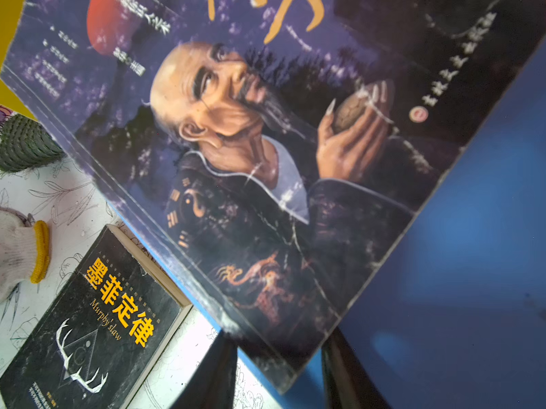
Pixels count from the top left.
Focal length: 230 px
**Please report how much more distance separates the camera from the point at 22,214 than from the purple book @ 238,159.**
Roughly 257 mm farther from the camera.

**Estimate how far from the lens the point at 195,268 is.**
86 mm from the camera.

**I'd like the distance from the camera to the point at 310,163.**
Somewhere near 76 mm.

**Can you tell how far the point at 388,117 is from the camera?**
70 mm.

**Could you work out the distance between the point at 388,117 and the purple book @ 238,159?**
Around 51 mm.

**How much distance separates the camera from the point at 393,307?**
The camera is 94 mm from the point at 393,307.

